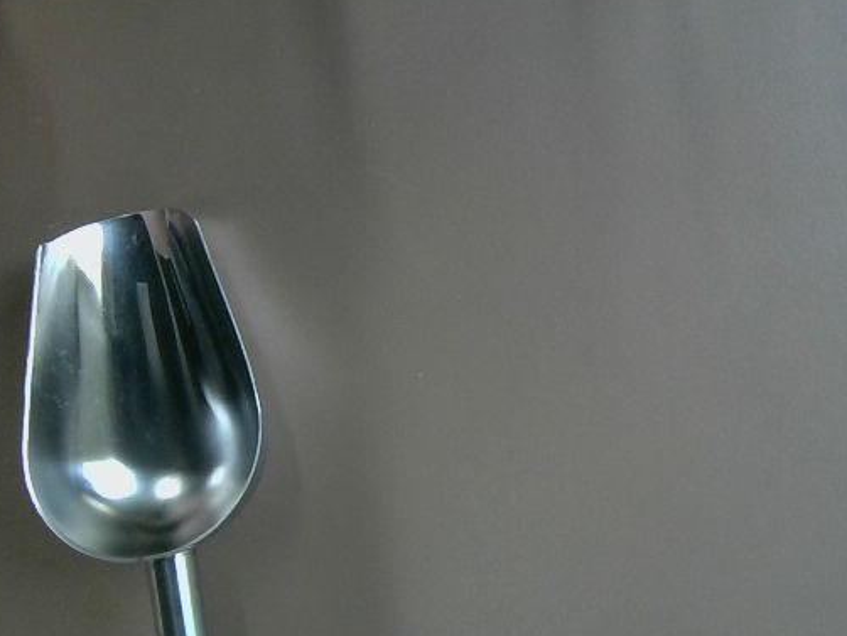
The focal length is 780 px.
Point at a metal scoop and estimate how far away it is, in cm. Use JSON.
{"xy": [140, 429], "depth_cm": 32.7}
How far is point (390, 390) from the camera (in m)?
0.35
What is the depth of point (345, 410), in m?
0.35
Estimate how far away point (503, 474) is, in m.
0.36
